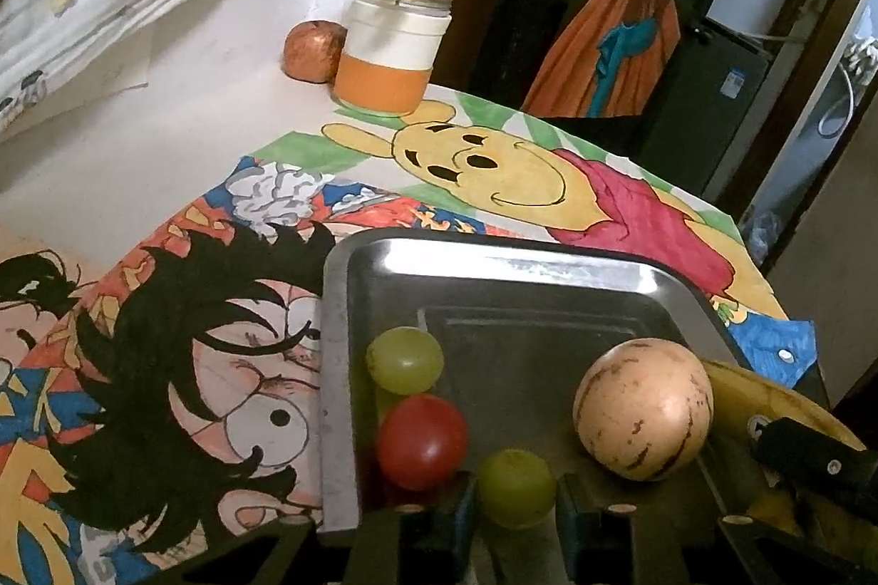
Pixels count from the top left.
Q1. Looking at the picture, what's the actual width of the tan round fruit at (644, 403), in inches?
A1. Approximately 2.1 in.

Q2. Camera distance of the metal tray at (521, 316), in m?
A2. Approximately 0.252 m.

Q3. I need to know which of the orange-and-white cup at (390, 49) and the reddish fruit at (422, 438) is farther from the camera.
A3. The orange-and-white cup.

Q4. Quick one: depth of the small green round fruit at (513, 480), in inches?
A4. Approximately 5.8 in.

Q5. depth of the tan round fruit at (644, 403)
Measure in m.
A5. Approximately 0.176 m.

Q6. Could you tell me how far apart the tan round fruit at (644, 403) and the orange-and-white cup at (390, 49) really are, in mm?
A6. Approximately 341 mm.

